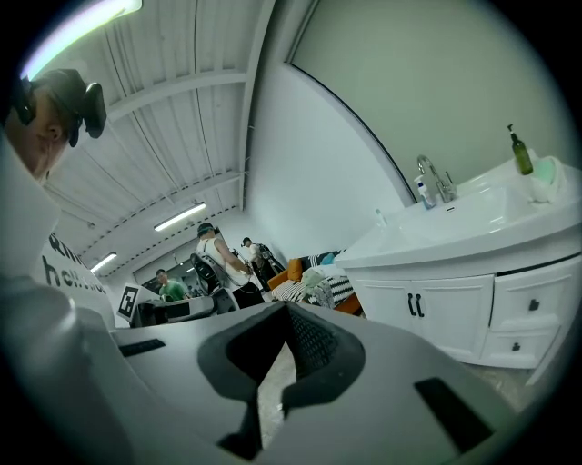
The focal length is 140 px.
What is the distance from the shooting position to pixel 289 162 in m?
1.411

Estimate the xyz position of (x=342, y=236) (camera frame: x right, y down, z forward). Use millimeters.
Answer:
(518, 41, 1262)

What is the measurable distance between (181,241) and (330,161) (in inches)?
164.92

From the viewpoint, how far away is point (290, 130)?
116.6 cm

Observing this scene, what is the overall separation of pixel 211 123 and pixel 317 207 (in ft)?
5.941

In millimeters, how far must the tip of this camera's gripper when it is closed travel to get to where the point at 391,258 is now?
471

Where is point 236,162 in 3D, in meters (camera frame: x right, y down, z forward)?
(-1.011, -1.384, 2.431)

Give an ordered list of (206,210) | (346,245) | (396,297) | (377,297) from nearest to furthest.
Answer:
(396,297) → (377,297) → (346,245) → (206,210)

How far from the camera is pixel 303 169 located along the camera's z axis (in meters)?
1.294

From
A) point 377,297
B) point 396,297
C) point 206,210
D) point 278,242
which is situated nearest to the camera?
point 396,297

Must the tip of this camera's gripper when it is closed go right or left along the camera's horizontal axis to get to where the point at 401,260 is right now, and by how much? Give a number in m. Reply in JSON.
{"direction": "right", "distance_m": 0.378}

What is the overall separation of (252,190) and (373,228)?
99.86 inches

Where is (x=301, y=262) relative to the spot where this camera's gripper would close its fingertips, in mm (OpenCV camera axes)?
(213, 432, 2022)

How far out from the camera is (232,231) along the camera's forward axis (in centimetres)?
385.3

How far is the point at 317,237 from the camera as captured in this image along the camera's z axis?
1601 mm

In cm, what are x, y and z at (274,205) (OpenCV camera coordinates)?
(-23.5, -44.2, 223.3)

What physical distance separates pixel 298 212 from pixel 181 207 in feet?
8.743

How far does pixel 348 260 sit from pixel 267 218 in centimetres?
229.6

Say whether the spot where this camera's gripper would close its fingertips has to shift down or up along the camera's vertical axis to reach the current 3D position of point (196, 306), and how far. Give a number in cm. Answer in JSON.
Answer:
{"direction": "down", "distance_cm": 6.0}

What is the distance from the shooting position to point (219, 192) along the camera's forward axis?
299.6cm

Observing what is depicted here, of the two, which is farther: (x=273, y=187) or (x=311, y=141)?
(x=273, y=187)

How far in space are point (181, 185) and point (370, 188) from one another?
2.842 m

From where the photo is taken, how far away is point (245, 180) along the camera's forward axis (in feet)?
9.630

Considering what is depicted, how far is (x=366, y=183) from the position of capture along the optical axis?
83.7cm

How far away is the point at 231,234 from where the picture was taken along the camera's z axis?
12.535 ft

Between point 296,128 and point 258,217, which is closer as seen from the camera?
point 296,128

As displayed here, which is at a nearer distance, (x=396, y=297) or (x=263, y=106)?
(x=396, y=297)
